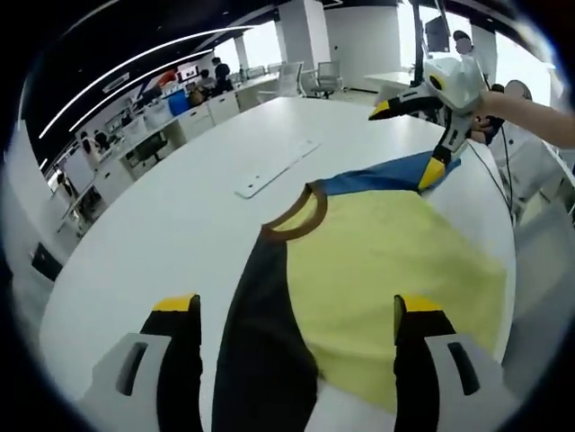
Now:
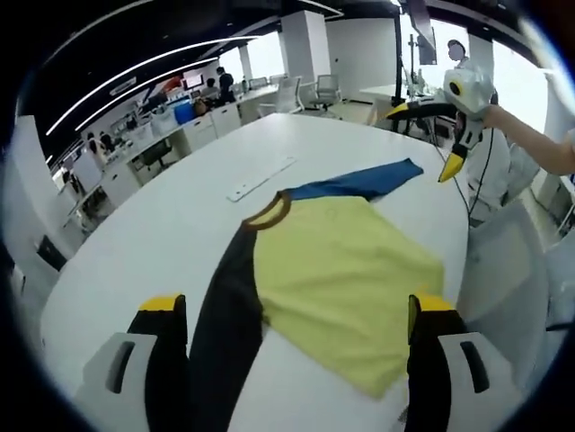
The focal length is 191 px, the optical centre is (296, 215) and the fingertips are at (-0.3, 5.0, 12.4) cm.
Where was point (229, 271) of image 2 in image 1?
[254, 302]
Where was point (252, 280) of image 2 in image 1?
[291, 317]
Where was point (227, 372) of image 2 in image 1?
out of view
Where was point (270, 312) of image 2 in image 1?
[325, 363]
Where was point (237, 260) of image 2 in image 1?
[264, 285]
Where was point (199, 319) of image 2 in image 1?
[218, 367]
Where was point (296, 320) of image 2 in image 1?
[359, 368]
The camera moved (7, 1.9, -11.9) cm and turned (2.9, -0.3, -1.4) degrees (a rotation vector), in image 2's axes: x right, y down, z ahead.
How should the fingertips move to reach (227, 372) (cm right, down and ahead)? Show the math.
Same point in image 1: out of view, so can't triangulate
Depth ≈ 20.4 cm
Right of the camera ≈ -10.7 cm
Down from the camera ≈ 24.2 cm
From the fingertips = (right, down, depth) − fingertips = (-10.7, 24.2, 20.4) − (-0.3, 5.0, 12.4) = (-10.4, 19.2, 8.0) cm
Between the fingers? no
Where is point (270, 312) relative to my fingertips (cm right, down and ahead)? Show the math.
Same point in image 1: (325, 363)
Lens distortion: too large to triangulate
Depth ≈ 27.5 cm
Right of the camera ≈ -4.2 cm
Down from the camera ≈ 15.6 cm
From the fingertips = (right, down, depth) − fingertips = (-4.2, 15.6, 27.5) − (-0.3, 5.0, 12.4) = (-3.9, 10.6, 15.1) cm
Between the fingers? no
